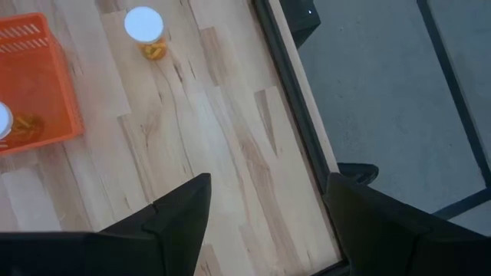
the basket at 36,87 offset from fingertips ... left 29.4cm, up 0.5cm, forward 23.9cm
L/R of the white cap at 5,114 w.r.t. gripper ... left
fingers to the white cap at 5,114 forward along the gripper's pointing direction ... 16.0cm
